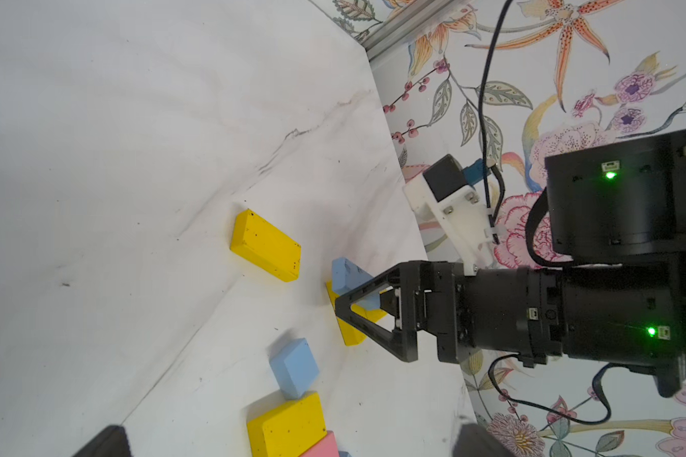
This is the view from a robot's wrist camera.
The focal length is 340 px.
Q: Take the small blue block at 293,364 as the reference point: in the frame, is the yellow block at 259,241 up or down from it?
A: Up.
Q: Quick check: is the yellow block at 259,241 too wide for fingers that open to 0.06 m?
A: No.
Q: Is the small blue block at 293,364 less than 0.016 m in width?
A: No.
